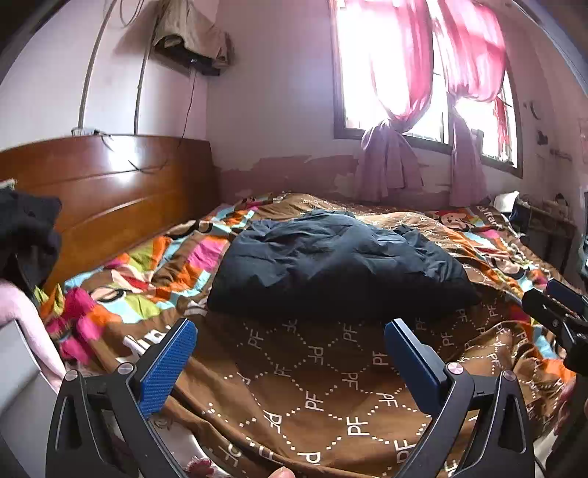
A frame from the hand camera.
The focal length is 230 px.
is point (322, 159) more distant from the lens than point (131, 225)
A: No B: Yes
B: Yes
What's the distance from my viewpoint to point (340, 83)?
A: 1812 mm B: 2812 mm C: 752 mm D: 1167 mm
D: 1167 mm
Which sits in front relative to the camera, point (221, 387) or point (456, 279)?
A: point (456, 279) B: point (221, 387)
B: point (221, 387)
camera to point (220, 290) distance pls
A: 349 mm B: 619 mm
A: 349 mm
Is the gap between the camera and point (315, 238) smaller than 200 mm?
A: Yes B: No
B: No
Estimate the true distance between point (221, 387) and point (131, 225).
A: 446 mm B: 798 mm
B: 798 mm
